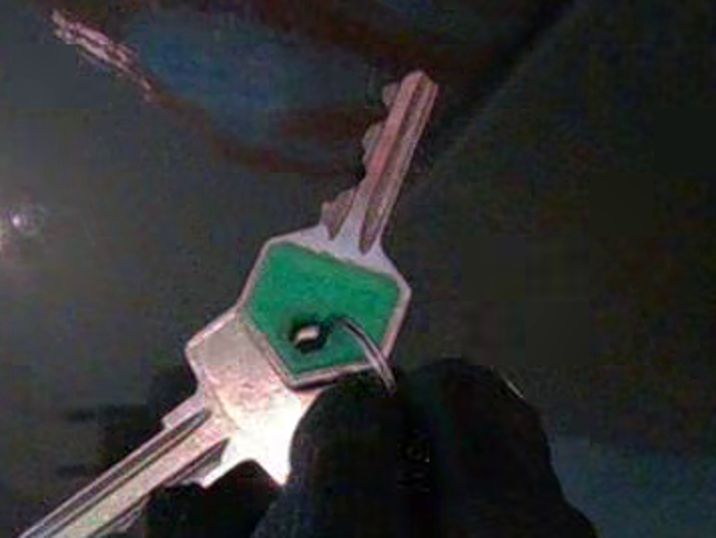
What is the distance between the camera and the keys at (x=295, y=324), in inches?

Around 4.2 in.

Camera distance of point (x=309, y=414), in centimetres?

9.2 cm, roughly.

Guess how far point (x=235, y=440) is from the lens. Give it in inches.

I'd estimate 4.0 in.

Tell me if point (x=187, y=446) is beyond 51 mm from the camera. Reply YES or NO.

YES

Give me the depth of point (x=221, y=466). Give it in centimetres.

10.1 cm from the camera.

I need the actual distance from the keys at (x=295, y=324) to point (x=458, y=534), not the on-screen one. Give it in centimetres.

Roughly 4.7 cm in a straight line.

